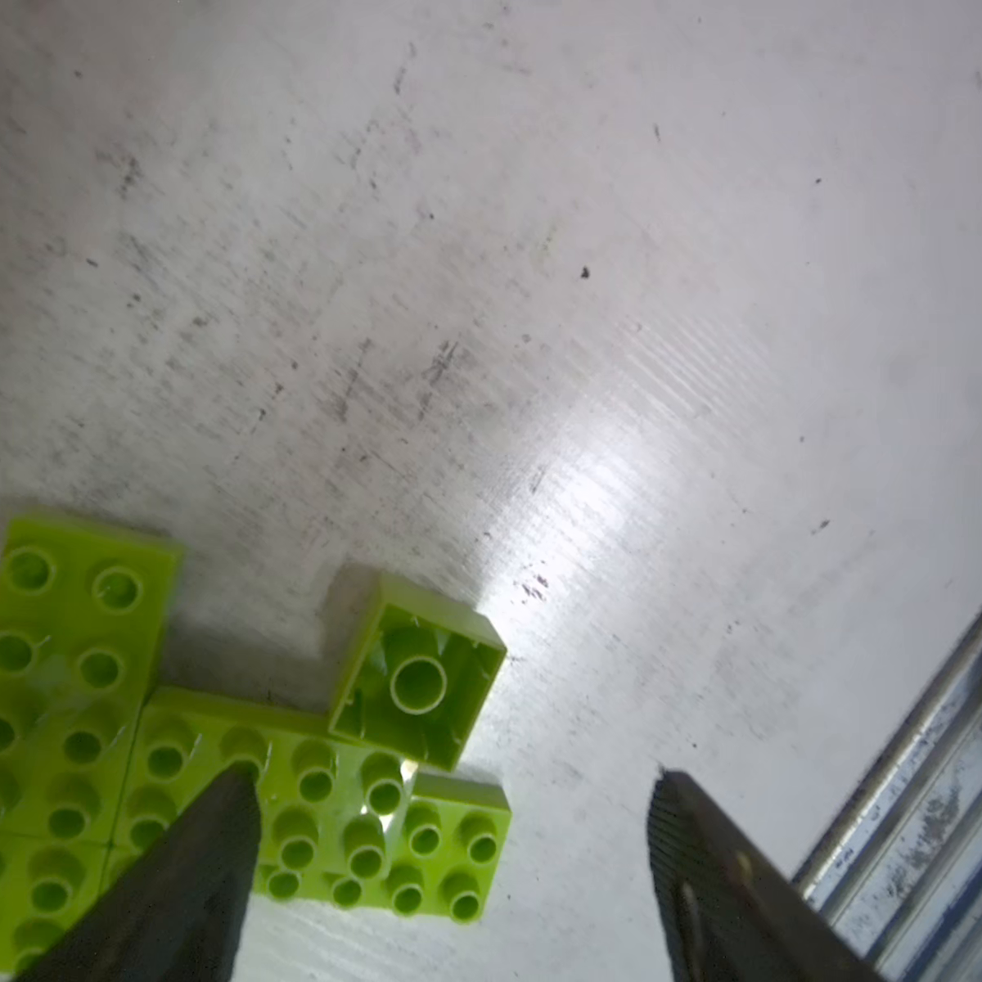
Question: Alignment to the lime green brick at column 83, row 587, two components please: lateral and vertical. Roughly is fine. Tell me briefly.
Answer: 3 in left and 1 in up.

